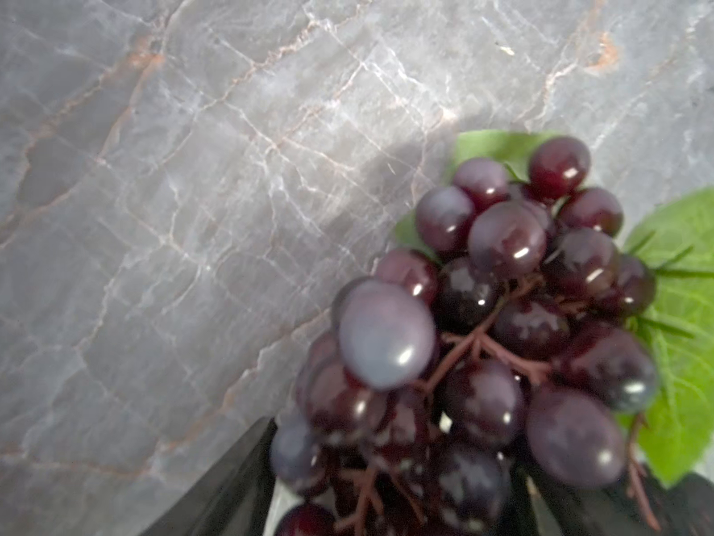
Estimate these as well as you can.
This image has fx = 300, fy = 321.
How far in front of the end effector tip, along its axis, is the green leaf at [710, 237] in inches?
0.4 inches
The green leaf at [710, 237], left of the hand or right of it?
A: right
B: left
A
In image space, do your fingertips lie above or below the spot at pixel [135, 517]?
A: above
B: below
A
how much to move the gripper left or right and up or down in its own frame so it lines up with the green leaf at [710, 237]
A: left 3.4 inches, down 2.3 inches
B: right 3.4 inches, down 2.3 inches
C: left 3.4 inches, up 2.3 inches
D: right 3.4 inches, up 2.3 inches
D
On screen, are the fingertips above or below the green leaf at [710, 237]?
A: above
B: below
B
